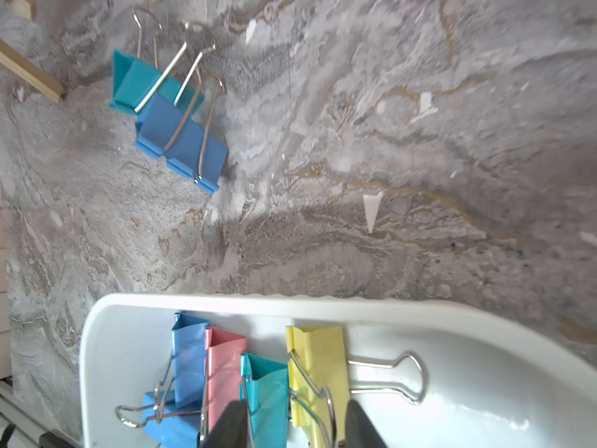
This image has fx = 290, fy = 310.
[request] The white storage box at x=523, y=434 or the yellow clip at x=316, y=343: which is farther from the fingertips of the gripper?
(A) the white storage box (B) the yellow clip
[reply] (A)
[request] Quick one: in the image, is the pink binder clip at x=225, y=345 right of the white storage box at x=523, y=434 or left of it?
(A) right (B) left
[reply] (B)
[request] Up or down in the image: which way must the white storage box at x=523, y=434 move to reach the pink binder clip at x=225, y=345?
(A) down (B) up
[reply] (B)
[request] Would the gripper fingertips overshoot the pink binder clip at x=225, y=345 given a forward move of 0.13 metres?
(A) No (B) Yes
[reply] (B)
